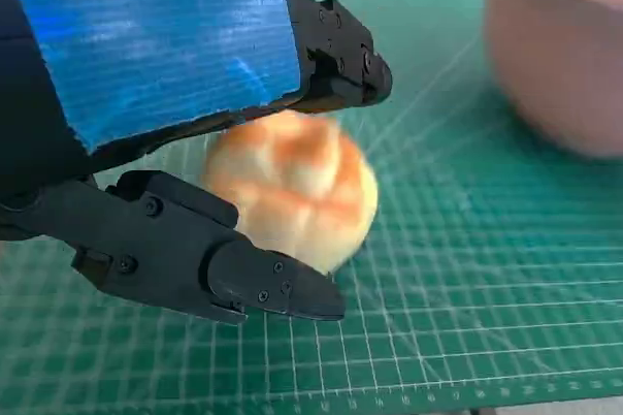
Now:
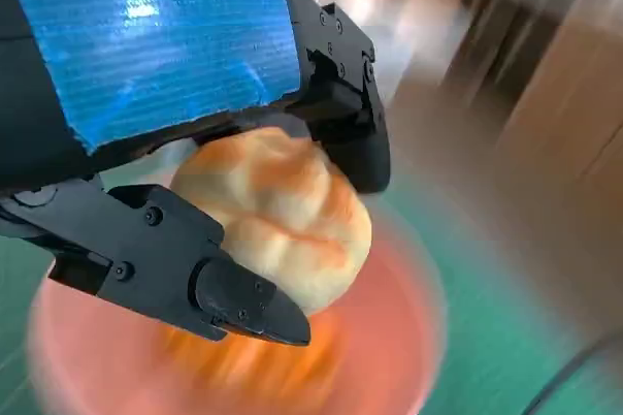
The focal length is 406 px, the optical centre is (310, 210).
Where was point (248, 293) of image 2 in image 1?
on the gripper
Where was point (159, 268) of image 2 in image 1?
on the gripper
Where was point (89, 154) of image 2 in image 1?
on the gripper
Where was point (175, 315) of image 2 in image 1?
on the gripper
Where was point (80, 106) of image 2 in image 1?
on the gripper
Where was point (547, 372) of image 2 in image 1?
out of view
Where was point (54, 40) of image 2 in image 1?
on the gripper
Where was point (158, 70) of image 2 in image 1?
on the gripper
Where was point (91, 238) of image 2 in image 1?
on the gripper
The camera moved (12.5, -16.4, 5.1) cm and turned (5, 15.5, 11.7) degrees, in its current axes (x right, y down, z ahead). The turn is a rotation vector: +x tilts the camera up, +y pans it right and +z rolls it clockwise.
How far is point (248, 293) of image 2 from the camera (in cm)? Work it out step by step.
Same point in image 1: it moves with the camera, so can't triangulate
Depth ≈ 9.9 cm
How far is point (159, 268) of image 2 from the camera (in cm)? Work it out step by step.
Same point in image 1: it moves with the camera, so can't triangulate
Depth ≈ 8.2 cm
